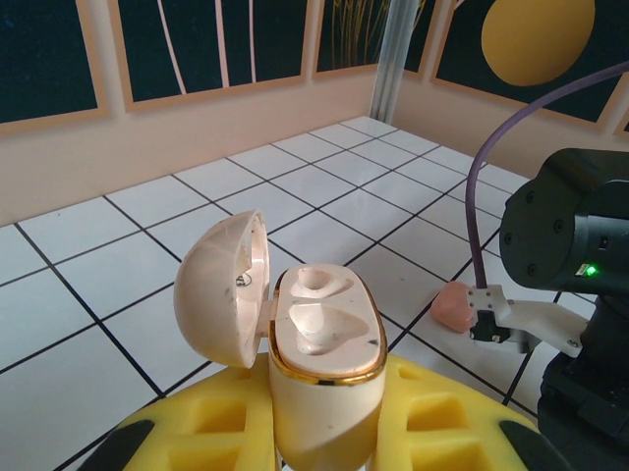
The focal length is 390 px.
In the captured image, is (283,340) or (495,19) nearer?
(283,340)

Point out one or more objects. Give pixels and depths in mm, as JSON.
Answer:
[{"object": "pale beige charging case", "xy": [323, 363], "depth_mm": 65}, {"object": "white tiled floor", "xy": [118, 284], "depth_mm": 382}]

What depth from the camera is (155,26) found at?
458 millimetres

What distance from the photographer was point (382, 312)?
39.2 centimetres

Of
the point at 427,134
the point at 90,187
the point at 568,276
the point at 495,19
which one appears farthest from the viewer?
the point at 427,134

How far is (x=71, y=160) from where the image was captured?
1.492 ft

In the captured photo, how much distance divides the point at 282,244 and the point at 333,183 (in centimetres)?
18.2

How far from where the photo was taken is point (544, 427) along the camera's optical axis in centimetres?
25.0

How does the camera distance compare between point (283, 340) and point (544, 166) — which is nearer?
point (283, 340)

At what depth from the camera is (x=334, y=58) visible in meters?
0.728

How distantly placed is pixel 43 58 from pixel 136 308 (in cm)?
27.2

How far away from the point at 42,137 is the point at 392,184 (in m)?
0.471

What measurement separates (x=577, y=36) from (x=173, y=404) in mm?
826

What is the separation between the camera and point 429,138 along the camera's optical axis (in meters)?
0.871

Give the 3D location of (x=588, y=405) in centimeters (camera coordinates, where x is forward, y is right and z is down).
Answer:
(21.6, 15.5, 9.5)

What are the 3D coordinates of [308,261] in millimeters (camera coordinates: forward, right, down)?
(444, -5, 27)

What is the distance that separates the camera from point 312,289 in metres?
0.097

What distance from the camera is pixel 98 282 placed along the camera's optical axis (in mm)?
380
